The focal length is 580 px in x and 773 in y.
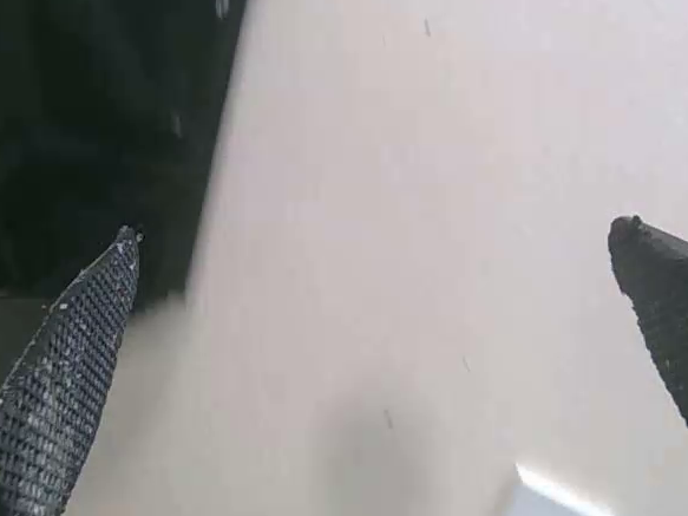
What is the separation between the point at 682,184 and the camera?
1.266 ft

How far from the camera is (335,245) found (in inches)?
16.60

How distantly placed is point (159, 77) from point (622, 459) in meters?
0.40

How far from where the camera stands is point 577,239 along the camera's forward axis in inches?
15.87

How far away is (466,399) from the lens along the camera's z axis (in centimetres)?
45.0

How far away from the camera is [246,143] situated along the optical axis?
403mm

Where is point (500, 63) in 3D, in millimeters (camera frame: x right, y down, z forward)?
(102, -95, 372)

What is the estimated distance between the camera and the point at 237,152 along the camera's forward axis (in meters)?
0.41

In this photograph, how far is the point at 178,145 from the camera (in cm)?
38.0

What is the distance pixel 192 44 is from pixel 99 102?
6.6 centimetres

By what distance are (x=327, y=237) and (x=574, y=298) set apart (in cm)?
18.1

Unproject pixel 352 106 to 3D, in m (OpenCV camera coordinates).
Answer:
(0.005, -0.077, 0.389)

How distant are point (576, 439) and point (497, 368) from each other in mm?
78

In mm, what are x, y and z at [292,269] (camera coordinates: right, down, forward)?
(-40, 7, 432)

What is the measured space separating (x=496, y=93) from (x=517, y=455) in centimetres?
21.7

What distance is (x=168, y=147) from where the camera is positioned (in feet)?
1.24

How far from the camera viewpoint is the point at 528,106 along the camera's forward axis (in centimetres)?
37.9

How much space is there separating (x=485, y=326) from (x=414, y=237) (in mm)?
75
